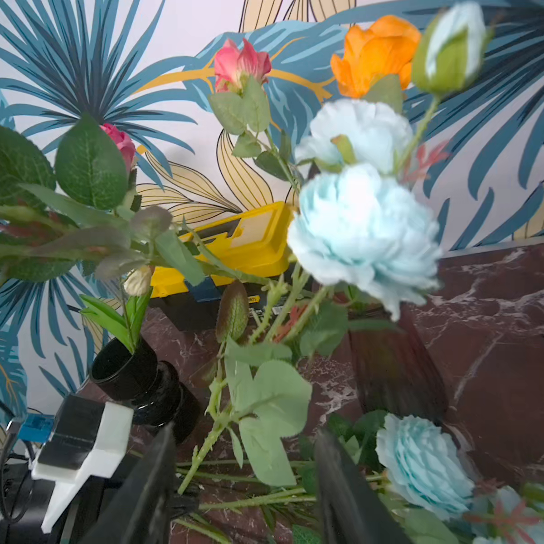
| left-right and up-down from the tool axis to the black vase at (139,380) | Left 16.0 cm and down 26.3 cm. |
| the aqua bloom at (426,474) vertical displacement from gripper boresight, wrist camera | Down 14.3 cm. |
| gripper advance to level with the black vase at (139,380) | 28.1 cm. |
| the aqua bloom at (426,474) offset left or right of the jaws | Right 13.6 cm. |
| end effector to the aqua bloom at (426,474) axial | 7.8 cm. |
